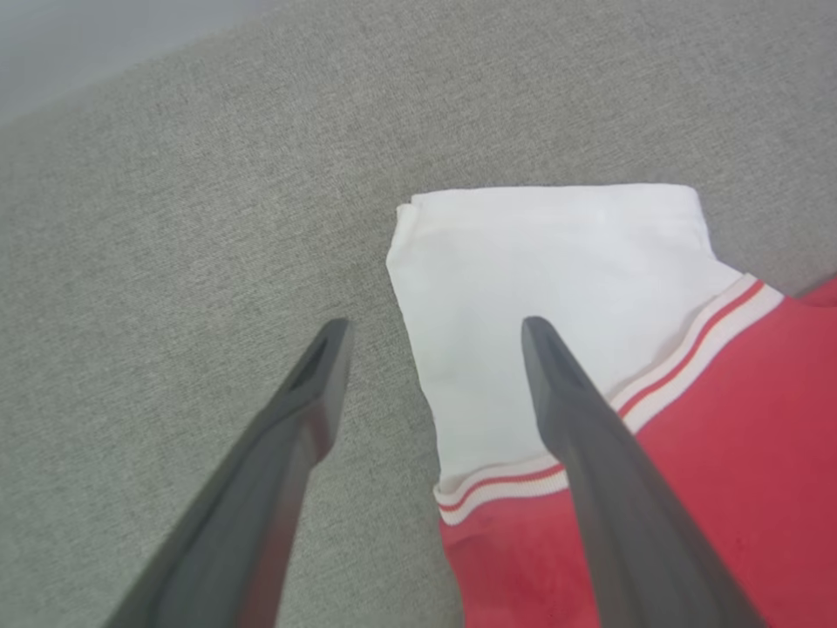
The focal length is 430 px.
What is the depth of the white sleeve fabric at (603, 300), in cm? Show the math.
Actual span ≈ 14.8 cm
Edges: (411, 346), (733, 270)
Span in the image = sqrt((733 - 411)^2 + (346 - 270)^2) = 331 px
Depth = focal length * actual span / span in the image = 430 * 14.8 / 331 = 19.2 cm
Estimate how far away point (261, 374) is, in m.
0.173
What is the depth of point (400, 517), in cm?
16.8
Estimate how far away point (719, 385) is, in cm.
18.5
